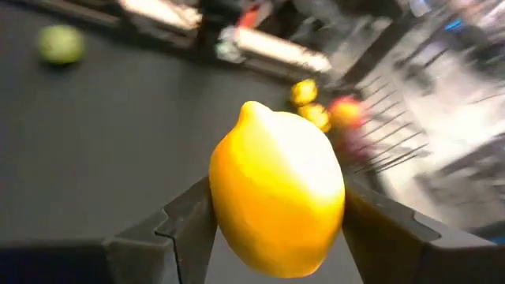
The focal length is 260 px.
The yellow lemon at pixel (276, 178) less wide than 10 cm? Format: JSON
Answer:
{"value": true}
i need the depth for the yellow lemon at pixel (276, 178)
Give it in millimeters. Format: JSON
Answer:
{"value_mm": 78}
